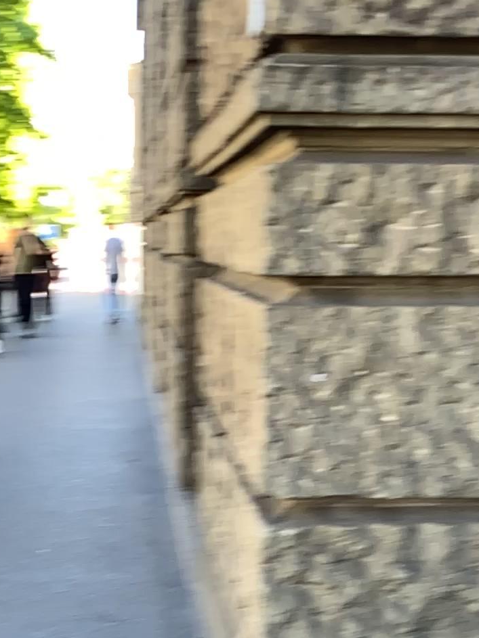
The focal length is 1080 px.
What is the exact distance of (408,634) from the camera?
251cm

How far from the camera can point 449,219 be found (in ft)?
7.97

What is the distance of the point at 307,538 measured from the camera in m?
2.47

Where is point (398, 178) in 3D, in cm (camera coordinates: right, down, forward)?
(35, -30, 242)

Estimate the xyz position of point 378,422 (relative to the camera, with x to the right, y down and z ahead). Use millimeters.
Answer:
(315, 235, 2462)

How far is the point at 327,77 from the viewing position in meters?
2.38

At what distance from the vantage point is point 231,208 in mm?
2463

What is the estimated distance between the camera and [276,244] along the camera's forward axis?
2395mm

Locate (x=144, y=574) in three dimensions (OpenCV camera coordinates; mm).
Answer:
(-397, 1073, 4461)

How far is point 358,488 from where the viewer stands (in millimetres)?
2471

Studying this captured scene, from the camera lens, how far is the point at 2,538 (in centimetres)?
487

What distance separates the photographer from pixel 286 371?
243cm
